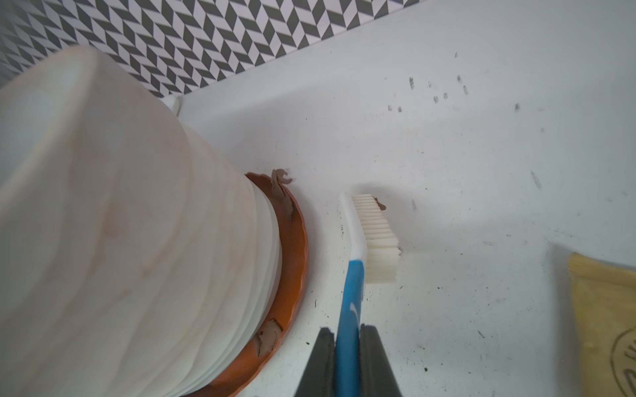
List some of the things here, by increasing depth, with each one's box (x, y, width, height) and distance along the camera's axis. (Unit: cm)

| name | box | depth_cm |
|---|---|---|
| white plant pot | [0, 47, 281, 350] | 9.8 |
| terracotta saucer | [187, 173, 121, 224] | 19.7 |

